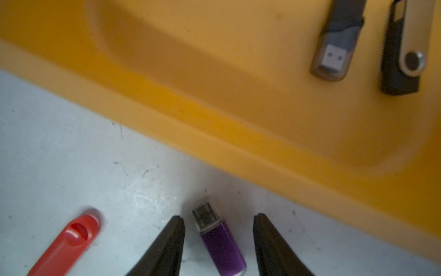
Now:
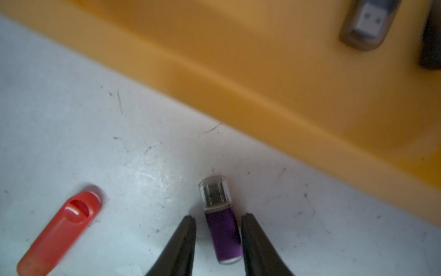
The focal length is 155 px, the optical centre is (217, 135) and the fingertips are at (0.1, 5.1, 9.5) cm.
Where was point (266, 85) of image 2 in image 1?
[251, 112]
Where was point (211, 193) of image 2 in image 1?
[201, 214]
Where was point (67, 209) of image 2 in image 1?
[68, 232]
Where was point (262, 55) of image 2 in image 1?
[246, 87]
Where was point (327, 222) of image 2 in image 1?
[317, 239]
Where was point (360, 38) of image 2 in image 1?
[326, 71]
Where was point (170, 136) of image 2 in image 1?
[165, 160]
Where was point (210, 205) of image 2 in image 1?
[203, 227]
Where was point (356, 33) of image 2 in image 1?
[323, 68]
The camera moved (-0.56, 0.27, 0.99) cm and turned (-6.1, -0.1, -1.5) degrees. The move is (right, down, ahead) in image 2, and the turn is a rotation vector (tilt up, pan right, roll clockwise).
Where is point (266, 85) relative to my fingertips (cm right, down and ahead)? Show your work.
In image 1: (251, 112)
Lens distortion: small
Corrected for the turn = (251, 112) rotated by (6.1, 0.1, 1.5) degrees = (253, 96)
Disparity in x = 253 - 266 = -13 px
Pixels from centre = 253 - 217 = 36 px
Depth = (focal length * move right - pixels from centre * move ahead) / disparity = (155 * (-0.56) - 36 * 0.99) / (-13) = (-86.8 - 35.64) / (-13) = -122.44 / (-13) = 9.4 cm
Right of the camera ~ 2.9 cm
Down from the camera ~ -2.8 cm
From the fingertips = (right, down, depth) - fingertips = (2.9, -2.8, 9.4) - (0.1, 5.1, 9.5) = (2.8, -7.9, -0.1) cm
Between the fingers? no
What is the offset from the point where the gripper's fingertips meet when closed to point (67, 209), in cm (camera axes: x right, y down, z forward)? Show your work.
In image 1: (68, 232)
Lens distortion: small
Corrected for the turn = (68, 232) rotated by (6.1, 0.1, 1.5) degrees = (75, 207)
Disparity in x = 75 - 67 = 8 px, too small to triangulate
Depth ~ 8.7 cm
Right of the camera ~ -8.5 cm
Down from the camera ~ 3.9 cm
From the fingertips = (right, down, depth) - fingertips = (-8.5, 3.9, 8.7) - (0.1, 5.1, 9.5) = (-8.6, -1.2, -0.8) cm
Between the fingers? no
